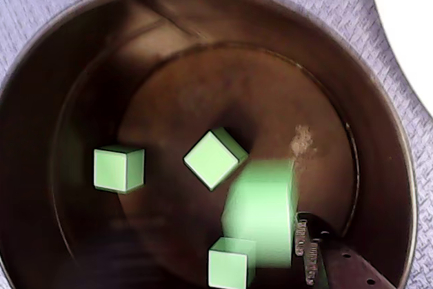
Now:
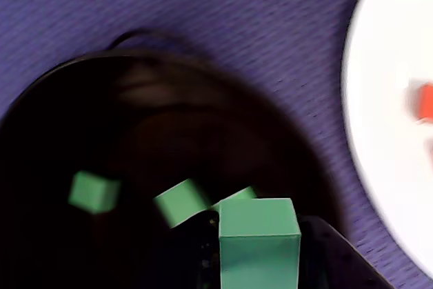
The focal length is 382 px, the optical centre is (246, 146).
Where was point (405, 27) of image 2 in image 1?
out of view
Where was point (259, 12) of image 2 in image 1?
out of view
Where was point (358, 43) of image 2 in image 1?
out of view
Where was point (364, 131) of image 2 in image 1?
[404, 32]
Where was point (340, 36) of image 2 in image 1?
out of view
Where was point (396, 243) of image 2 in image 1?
out of view
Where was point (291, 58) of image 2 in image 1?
out of view
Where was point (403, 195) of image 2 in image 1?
out of view
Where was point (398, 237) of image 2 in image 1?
out of view
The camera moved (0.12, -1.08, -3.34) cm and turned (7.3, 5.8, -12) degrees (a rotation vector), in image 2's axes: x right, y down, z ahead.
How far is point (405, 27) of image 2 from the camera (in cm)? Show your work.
Match in image 1: out of view, so can't triangulate
Estimated depth ≈ 21.6 cm
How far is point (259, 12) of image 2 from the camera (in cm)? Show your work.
Match in image 1: out of view, so can't triangulate
Estimated depth ≈ 23.4 cm
